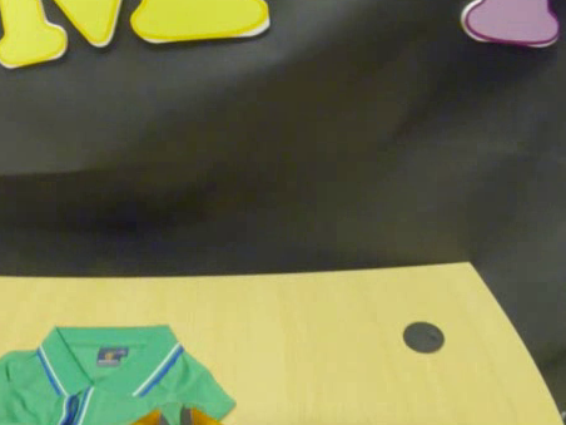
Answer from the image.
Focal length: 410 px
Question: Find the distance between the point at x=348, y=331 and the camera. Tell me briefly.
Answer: Roughly 46.0 centimeters from the viewpoint.

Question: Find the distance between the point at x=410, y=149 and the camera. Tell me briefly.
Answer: Roughly 48.3 centimeters from the viewpoint.

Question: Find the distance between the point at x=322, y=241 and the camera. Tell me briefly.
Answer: Roughly 56.2 centimeters from the viewpoint.

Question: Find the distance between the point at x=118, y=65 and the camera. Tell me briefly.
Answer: Roughly 40.4 centimeters from the viewpoint.

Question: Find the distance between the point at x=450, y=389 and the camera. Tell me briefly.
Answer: Roughly 38.1 centimeters from the viewpoint.

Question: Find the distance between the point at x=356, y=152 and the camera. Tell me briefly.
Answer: Roughly 48.4 centimeters from the viewpoint.

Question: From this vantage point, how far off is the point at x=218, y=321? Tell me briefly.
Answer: Close to 46.4 centimeters.

